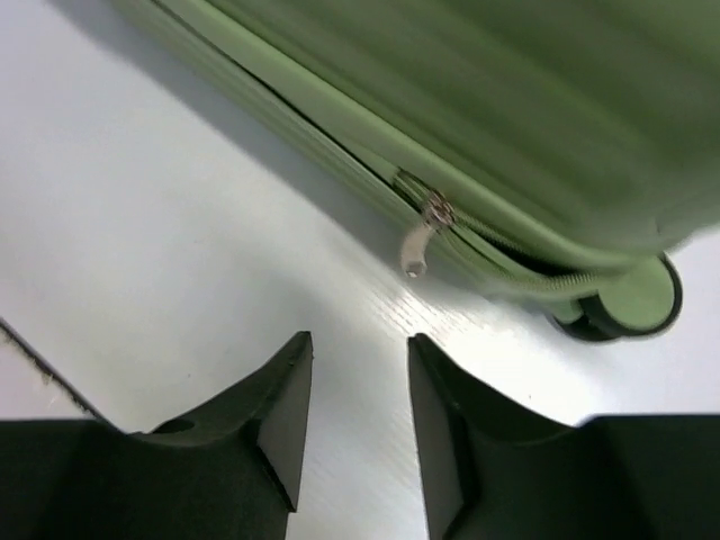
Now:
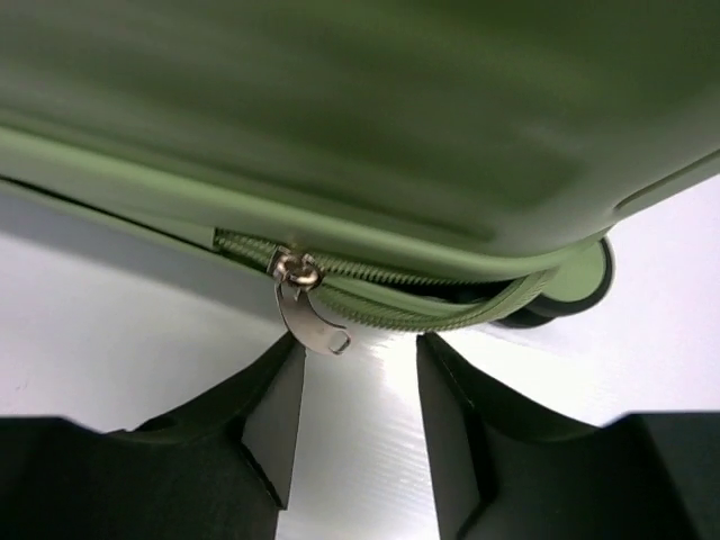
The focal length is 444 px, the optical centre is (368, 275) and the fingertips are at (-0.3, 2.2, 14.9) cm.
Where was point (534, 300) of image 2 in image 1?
[592, 301]
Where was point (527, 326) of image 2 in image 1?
[585, 340]
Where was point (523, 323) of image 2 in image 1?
[582, 335]
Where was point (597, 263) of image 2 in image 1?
[664, 296]
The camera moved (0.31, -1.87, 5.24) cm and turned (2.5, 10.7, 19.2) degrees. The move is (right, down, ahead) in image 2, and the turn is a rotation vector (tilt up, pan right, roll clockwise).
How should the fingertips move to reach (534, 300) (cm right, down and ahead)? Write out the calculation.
In image 1: (592, 301)
Lens distortion: small
With the camera's turn undone = (592, 301) rotated by (-2.5, -10.7, -19.2) degrees = (497, 261)
Disparity in y = 261 - 300 = -39 px
Pixels from centre = 261 - 275 = -14 px
Depth = (focal length × move down - pixels from centre × move ahead) / disparity = (444 × (-1.87) - (-14) × 5.24) / (-39) = (-830.28 - (-73.36)) / (-39) = -756.92 / (-39) = 19.4 cm
Right of the camera = (x - centre x) × depth / focal length = (534 - 368) × 19.4 / 444 = 7.3 cm
Down from the camera = (y - centre y) × depth / focal length = (300 - 275) × 19.4 / 444 = 1.1 cm
Offset = (right, down, depth) - fingertips = (7.3, 1.1, 19.4) - (-0.3, 2.2, 14.9) = (7.6, -1.1, 4.5) cm
Would closing now pinch that exact spot? no
